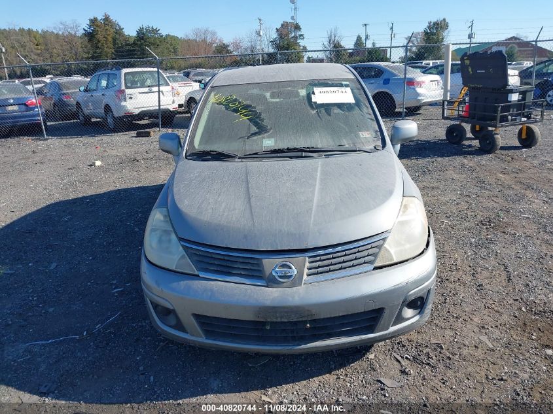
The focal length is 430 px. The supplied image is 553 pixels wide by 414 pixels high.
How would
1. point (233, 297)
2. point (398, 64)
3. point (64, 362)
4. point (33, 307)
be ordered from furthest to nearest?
point (398, 64)
point (33, 307)
point (64, 362)
point (233, 297)

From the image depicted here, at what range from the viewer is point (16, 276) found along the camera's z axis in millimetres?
4207

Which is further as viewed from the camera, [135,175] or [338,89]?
[135,175]

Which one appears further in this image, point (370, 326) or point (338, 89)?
point (338, 89)

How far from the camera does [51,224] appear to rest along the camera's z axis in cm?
557

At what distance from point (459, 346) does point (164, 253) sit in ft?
6.73

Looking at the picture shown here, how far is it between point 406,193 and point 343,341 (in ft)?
3.61

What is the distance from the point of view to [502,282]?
145 inches

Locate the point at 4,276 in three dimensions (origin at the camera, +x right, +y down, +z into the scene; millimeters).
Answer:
(-2654, 678, 4230)

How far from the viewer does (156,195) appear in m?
6.48

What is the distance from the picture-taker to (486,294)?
3.52 metres

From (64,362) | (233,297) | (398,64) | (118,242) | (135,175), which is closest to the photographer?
(233,297)

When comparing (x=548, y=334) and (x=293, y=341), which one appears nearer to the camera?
(x=293, y=341)

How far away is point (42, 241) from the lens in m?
5.04

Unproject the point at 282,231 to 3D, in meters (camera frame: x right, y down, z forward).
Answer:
(0.03, 0.15, 2.53)

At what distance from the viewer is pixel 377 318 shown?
8.24 ft

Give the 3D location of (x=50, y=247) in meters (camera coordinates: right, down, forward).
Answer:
(-2.53, 0.45, 4.84)

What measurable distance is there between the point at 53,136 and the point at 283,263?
42.1ft

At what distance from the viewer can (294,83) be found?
404 centimetres

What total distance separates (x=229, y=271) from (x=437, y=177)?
5.26 meters

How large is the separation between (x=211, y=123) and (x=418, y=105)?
10.3 meters

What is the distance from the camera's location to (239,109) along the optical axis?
3.91 m

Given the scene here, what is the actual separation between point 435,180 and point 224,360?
16.2 ft
